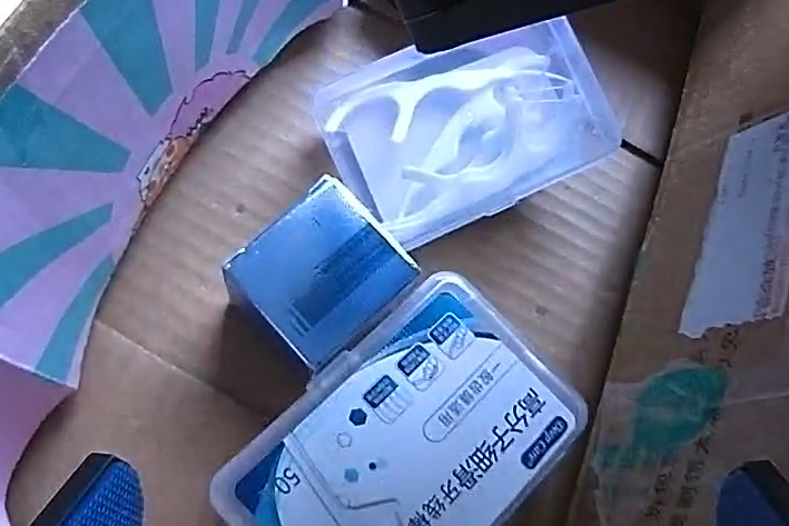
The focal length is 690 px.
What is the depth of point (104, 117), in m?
0.149
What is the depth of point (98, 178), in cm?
16.2
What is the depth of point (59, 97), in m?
0.129
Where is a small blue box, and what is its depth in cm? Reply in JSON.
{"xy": [323, 274], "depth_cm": 17.5}
